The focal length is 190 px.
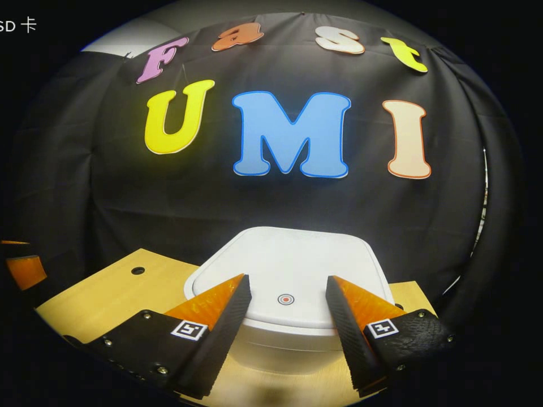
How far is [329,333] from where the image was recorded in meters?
0.096

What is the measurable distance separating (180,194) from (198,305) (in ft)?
1.829

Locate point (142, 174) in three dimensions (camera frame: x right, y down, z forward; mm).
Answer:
(-516, -130, 571)

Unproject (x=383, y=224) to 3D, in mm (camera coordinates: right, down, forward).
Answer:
(349, 72, 483)

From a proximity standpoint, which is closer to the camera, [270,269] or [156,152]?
[270,269]

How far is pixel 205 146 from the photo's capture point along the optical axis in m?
0.513

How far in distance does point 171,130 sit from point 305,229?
58.2 cm

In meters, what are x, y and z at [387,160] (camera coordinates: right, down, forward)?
(0.335, -0.146, 0.439)

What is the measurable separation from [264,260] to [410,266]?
2.047ft

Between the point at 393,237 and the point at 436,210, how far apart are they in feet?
0.670

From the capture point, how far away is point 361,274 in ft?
0.551

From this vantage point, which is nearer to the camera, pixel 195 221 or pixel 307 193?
pixel 307 193

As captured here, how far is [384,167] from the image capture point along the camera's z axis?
445 mm

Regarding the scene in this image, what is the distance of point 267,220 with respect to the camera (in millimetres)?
547

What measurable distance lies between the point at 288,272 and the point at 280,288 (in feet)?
0.094

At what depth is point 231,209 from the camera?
555 millimetres

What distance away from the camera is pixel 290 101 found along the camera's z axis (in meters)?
0.440

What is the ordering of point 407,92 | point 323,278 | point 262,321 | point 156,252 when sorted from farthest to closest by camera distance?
point 156,252, point 407,92, point 323,278, point 262,321

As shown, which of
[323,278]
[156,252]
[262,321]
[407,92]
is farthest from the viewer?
[156,252]

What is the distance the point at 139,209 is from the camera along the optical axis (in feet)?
2.027

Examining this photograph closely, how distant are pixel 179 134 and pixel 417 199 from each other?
0.814 meters

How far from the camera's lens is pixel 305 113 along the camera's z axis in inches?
17.45

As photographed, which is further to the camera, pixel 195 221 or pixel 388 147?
pixel 195 221
